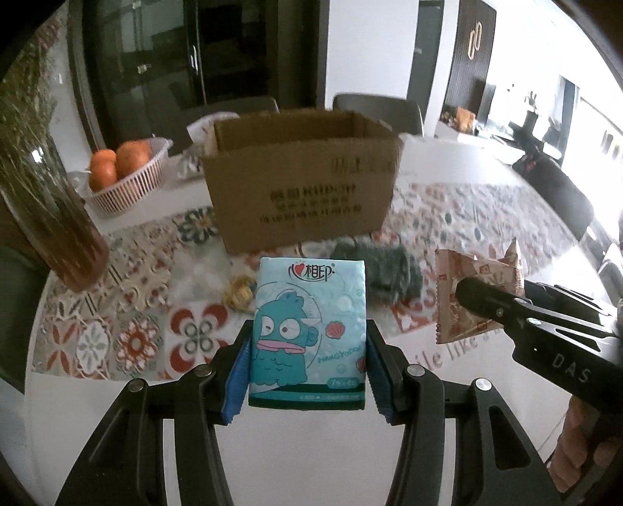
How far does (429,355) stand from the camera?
0.239 meters

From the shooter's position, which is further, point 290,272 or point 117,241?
point 117,241

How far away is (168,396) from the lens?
0.064 m

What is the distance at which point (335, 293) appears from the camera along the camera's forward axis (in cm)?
10.7

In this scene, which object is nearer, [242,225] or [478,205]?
[242,225]

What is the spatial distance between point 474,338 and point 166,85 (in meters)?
1.739

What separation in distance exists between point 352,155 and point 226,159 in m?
0.132

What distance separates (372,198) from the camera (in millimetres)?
295

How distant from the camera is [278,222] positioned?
290 mm

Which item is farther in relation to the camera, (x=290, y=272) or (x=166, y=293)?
(x=166, y=293)

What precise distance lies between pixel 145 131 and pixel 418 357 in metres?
1.785

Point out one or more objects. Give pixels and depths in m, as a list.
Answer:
- open cardboard box (300, 187): 0.257 m
- teal tissue pack (308, 334): 0.099 m
- biscuit packet (448, 302): 0.136 m
- grey-green knitted cloth (373, 264): 0.279 m
- yellow toy (237, 296): 0.257 m

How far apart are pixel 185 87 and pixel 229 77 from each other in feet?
0.950

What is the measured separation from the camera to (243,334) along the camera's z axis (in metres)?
0.100

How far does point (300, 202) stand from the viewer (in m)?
0.275

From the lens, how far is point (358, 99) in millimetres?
635

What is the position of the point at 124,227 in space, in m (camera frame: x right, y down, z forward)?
(-0.363, -0.073, 0.365)

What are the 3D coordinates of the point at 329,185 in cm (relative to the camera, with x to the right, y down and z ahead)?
(2.4, -9.1, 26.4)
